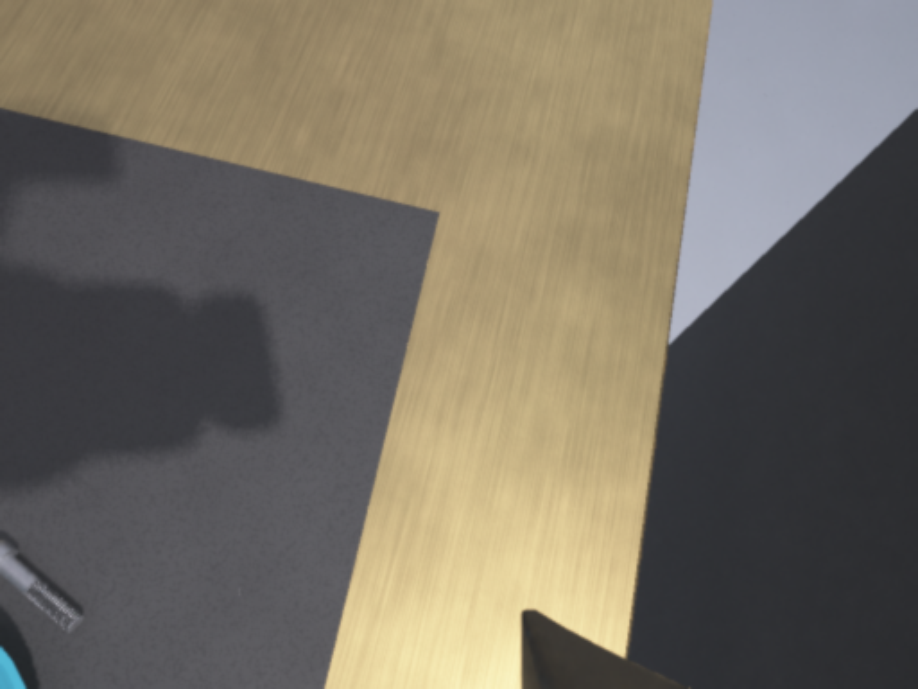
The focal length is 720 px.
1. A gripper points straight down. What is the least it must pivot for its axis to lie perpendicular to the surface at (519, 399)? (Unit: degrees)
Around 0°
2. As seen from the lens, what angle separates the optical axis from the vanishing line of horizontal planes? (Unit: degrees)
Around 67°
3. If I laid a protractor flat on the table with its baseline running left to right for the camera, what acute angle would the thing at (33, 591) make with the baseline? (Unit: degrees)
Around 36°
